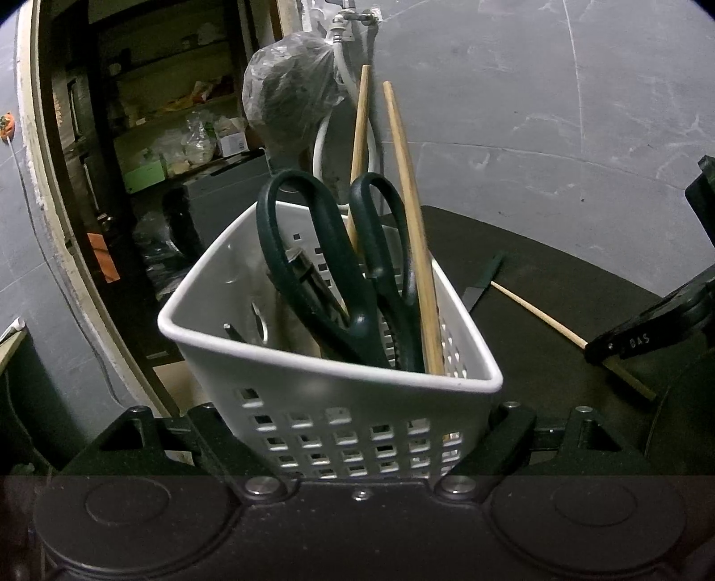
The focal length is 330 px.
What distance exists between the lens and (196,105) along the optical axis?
57.15 inches

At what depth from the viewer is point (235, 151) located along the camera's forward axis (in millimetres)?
1636

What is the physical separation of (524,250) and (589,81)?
278 mm

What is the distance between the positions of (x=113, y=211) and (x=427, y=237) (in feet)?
4.667

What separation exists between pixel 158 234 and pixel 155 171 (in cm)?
37.0

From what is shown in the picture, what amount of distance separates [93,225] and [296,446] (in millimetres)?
1641

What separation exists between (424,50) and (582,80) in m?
0.337

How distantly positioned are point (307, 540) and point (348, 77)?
77.5cm

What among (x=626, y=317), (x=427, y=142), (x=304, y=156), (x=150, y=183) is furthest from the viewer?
(x=150, y=183)

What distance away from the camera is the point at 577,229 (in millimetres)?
404

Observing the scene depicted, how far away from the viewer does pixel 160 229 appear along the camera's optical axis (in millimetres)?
1501

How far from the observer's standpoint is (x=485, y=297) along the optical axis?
0.373 m

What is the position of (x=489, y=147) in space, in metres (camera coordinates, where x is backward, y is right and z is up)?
(-0.489, 0.217, 0.274)

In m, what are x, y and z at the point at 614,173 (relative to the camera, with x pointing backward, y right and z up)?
(-0.311, 0.326, 0.175)

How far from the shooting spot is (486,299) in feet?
1.215

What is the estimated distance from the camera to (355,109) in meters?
0.677

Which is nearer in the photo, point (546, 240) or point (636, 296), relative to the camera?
point (636, 296)

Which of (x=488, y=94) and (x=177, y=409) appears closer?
(x=488, y=94)

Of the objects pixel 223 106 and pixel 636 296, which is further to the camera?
pixel 223 106

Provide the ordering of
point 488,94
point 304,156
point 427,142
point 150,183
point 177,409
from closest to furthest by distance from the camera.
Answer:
point 488,94
point 427,142
point 304,156
point 177,409
point 150,183

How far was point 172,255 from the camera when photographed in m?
1.485

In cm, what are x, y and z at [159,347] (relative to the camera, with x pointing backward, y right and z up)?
(-150.8, -105.3, -19.9)

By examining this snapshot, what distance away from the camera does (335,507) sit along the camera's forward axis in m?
0.053
